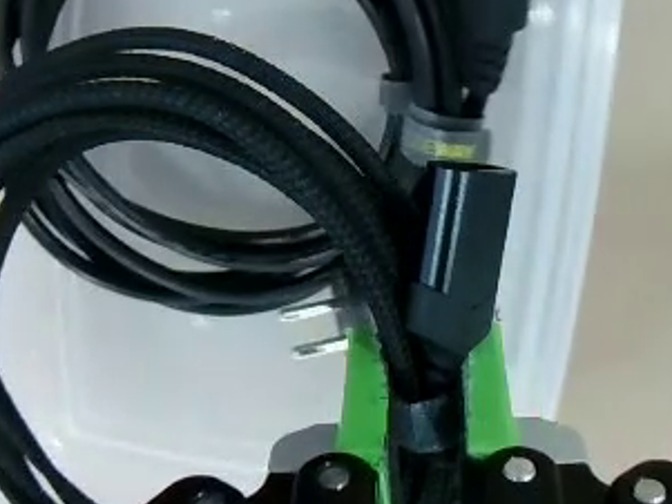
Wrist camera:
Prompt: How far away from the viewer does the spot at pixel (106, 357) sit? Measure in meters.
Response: 0.311 meters from the camera.

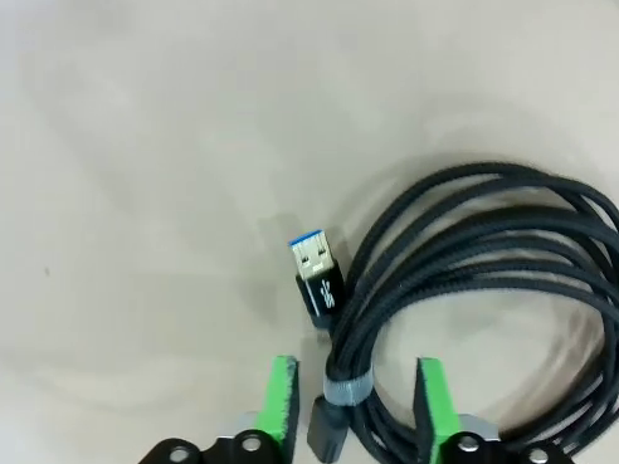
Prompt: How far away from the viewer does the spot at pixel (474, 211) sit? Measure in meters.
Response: 0.148 meters from the camera.

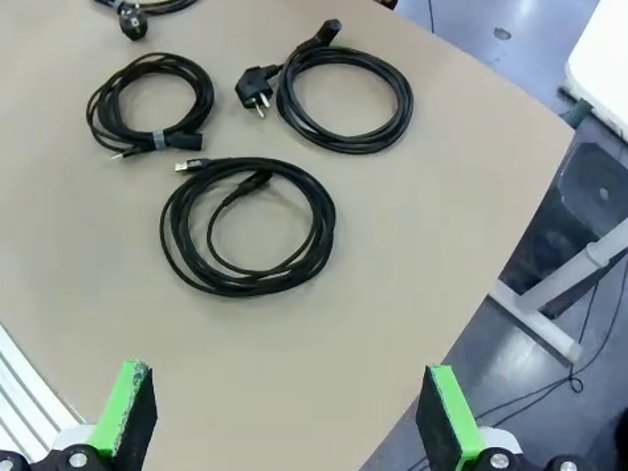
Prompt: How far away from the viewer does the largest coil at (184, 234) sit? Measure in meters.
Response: 0.441 meters from the camera.

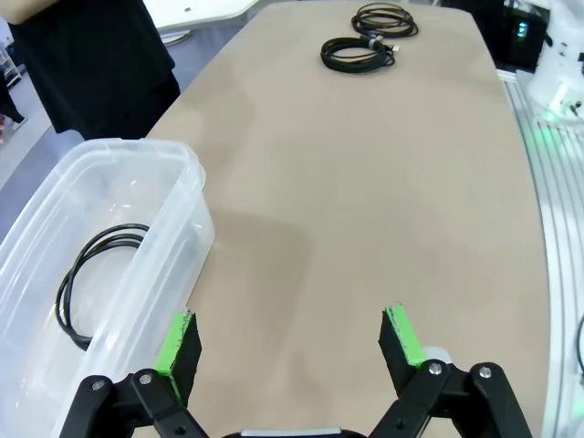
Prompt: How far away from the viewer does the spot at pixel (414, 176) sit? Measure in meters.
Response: 0.379 meters from the camera.

